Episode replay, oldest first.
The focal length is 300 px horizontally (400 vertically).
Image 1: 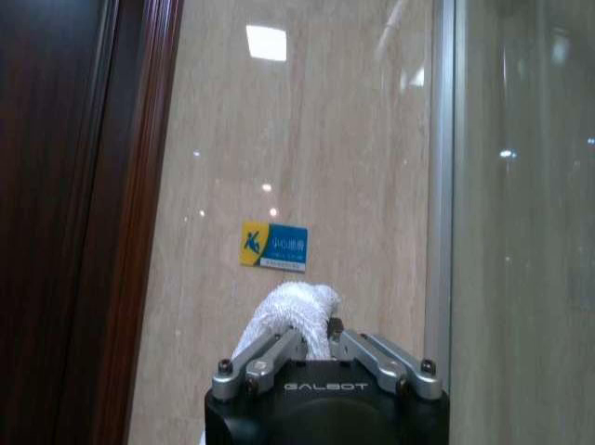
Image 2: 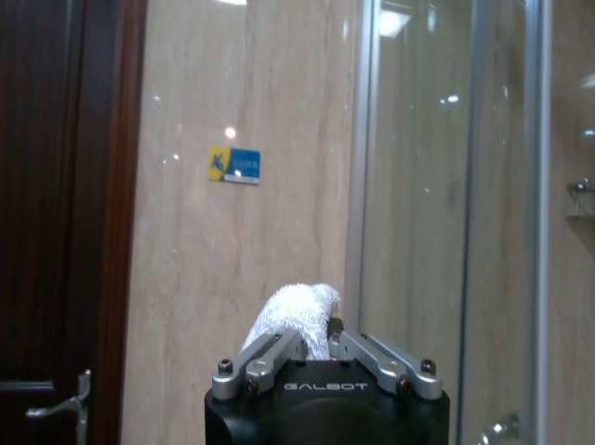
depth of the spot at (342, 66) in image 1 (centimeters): 61
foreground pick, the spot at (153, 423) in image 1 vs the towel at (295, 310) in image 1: towel at (295, 310) in image 1
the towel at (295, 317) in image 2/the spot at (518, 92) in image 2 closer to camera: towel at (295, 317) in image 2
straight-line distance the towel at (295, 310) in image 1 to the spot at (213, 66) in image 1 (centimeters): 52
